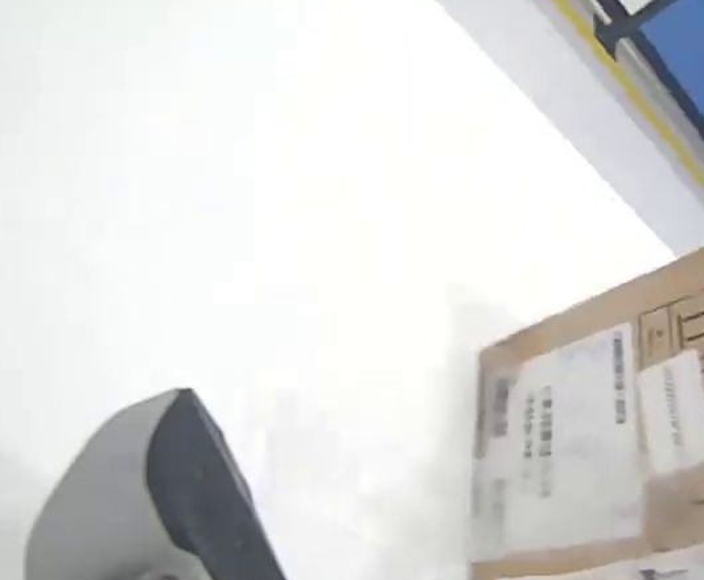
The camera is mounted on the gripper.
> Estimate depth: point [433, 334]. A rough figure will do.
34 cm
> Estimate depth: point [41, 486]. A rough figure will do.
21 cm
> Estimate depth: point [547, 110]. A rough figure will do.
196 cm
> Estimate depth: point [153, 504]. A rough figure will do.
9 cm
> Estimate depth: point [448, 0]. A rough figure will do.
181 cm
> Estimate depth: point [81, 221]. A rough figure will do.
26 cm
